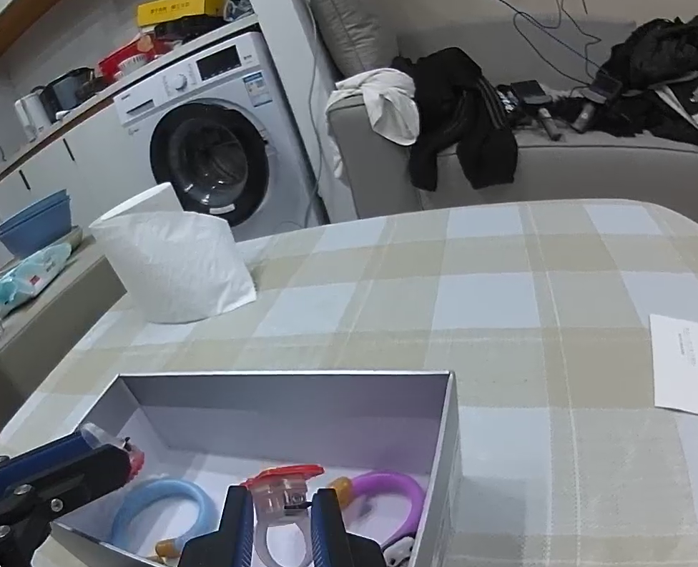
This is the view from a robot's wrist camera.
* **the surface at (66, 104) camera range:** 152 centimeters
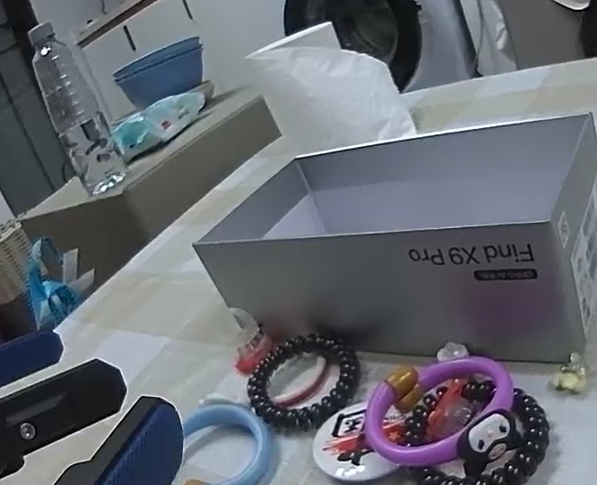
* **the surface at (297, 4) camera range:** 158 centimeters
